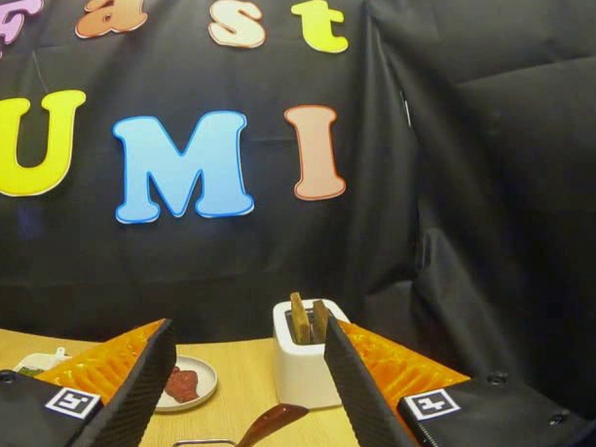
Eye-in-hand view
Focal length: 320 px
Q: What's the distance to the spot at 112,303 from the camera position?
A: 0.721 m.
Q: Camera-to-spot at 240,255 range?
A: 0.843 m.
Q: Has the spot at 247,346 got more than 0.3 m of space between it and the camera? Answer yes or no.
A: Yes.
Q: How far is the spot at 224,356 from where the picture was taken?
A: 0.640 m.
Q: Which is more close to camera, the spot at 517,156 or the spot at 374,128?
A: The spot at 517,156.
